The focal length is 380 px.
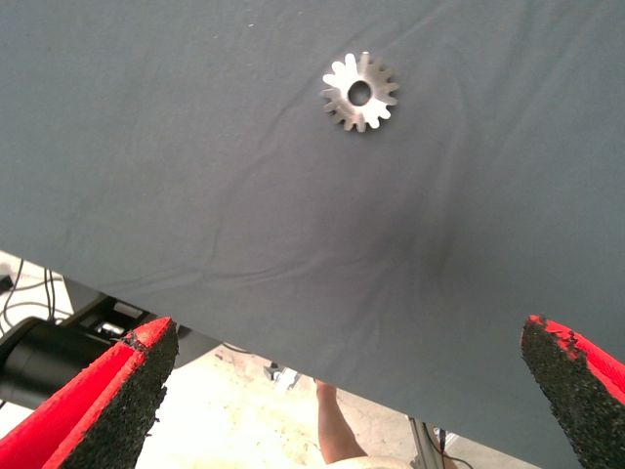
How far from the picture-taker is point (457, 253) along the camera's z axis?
33.2 centimetres

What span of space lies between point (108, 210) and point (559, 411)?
13.11 inches

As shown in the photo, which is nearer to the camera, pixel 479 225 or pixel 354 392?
pixel 479 225

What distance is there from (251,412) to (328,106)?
5.566ft

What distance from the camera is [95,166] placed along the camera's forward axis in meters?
0.301

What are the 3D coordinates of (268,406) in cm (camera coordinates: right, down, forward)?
(-22.7, 79.7, 167.4)

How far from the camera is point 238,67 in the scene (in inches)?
10.73

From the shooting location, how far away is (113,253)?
0.332 m

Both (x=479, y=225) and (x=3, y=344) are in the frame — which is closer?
(x=479, y=225)

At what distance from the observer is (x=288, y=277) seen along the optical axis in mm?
343

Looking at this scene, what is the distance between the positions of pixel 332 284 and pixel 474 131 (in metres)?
0.176

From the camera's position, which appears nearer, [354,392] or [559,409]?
[559,409]

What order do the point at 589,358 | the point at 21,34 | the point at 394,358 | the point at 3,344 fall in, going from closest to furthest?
the point at 589,358
the point at 21,34
the point at 394,358
the point at 3,344

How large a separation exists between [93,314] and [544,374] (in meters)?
0.854

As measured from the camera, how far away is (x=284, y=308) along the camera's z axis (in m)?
0.356

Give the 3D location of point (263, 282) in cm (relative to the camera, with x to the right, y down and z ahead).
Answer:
(-5.1, 4.9, 34.5)

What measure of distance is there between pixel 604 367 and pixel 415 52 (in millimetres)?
245

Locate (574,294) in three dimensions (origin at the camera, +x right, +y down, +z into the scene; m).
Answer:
(0.238, 0.061, 0.345)

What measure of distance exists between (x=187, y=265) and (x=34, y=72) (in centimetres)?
18.6

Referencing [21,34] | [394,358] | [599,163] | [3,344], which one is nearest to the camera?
[21,34]

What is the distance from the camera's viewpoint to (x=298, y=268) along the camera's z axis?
1.113 ft

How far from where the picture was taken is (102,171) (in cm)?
30.3

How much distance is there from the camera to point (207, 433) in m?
1.680
